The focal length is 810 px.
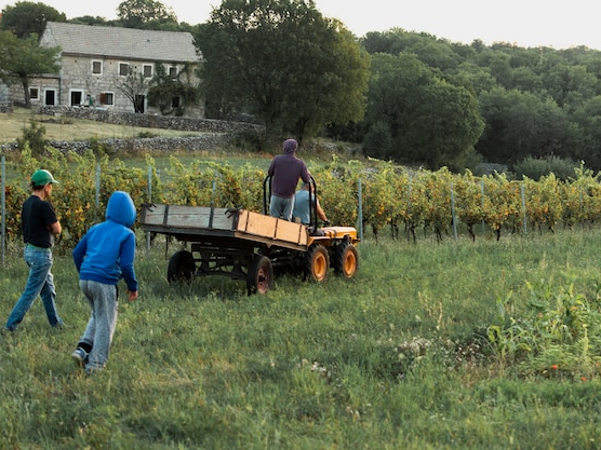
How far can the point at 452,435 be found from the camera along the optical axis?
5056 mm

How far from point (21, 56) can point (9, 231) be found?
42611mm

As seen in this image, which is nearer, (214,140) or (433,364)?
(433,364)

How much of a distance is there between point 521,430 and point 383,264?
815 cm

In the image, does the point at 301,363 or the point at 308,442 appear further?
the point at 301,363

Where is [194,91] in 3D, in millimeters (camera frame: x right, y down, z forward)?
(-7683, -9672, 58058)

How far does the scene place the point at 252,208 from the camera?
16.6 metres

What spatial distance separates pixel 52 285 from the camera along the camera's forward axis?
27.0 ft

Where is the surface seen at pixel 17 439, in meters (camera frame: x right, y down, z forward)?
(-1.80, 1.37, 5.10)

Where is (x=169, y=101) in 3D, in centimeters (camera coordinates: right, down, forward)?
(-947, -888, 5797)

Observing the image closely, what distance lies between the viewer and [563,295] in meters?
7.74

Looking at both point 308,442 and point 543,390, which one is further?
point 543,390

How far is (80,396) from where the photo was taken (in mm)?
5807

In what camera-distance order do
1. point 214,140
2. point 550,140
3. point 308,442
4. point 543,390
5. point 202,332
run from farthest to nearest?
1. point 550,140
2. point 214,140
3. point 202,332
4. point 543,390
5. point 308,442

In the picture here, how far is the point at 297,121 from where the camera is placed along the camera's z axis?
2023 inches

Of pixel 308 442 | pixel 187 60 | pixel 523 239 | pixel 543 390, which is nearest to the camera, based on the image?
pixel 308 442

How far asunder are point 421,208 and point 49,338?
1391cm

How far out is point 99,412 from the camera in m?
5.49

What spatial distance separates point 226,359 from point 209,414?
142cm

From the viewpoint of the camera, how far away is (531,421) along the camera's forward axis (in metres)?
5.22

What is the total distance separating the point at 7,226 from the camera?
1323 centimetres

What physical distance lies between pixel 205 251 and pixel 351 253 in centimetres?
254

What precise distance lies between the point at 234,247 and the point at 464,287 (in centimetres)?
298
